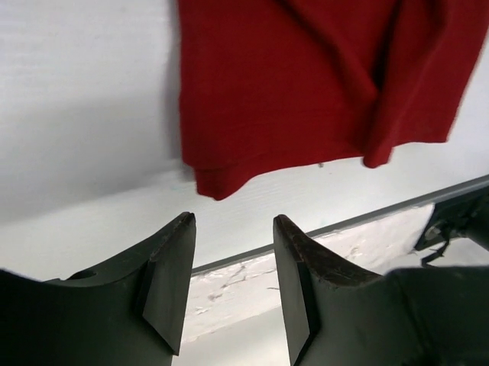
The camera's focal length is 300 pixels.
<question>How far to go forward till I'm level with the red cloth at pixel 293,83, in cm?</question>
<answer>Looks like 6.4 centimeters.</answer>
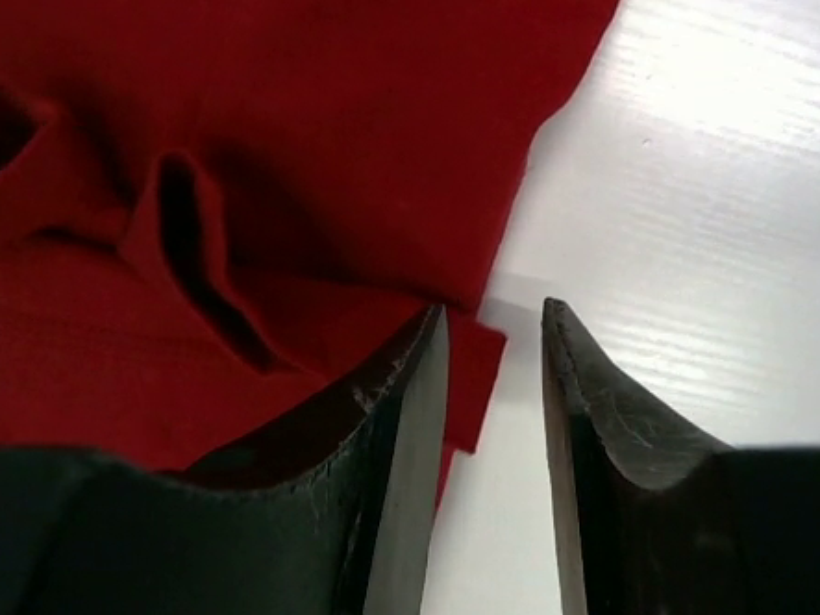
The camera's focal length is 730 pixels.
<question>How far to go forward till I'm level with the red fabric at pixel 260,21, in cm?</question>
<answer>Looks like 7.5 centimeters.</answer>
